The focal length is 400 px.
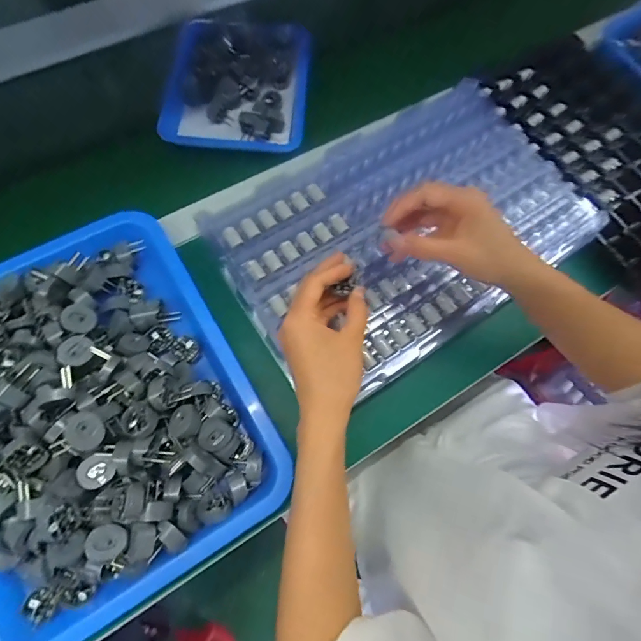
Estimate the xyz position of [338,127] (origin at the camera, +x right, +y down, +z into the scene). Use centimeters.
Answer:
(4.2, -44.8, 91.7)

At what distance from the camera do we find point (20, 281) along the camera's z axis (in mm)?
378

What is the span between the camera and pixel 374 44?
0.693 metres

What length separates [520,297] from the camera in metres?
0.341

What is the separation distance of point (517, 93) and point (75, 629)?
724mm

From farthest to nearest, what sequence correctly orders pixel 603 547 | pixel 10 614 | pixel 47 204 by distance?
pixel 47 204 → pixel 10 614 → pixel 603 547

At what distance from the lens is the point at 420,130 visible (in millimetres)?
459

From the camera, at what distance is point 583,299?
336 millimetres

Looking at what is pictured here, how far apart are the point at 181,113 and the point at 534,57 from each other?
470 mm

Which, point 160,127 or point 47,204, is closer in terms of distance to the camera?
point 160,127

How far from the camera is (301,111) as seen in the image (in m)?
0.501

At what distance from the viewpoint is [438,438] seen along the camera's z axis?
1.515ft

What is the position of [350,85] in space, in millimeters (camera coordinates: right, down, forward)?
(61, -475, 800)

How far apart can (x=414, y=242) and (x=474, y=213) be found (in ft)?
0.169

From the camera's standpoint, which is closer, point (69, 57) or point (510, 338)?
point (510, 338)

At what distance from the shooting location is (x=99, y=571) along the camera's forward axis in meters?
0.306

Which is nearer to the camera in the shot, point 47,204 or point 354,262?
point 354,262

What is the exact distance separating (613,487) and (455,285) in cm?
22.4

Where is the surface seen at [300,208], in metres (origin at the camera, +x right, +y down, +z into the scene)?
(-0.021, -0.116, 0.410)

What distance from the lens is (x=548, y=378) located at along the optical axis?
0.607 m

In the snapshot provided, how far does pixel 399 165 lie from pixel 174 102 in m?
0.298

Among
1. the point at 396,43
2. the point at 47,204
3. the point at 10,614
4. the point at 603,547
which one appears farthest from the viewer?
the point at 47,204

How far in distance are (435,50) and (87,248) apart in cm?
67.9
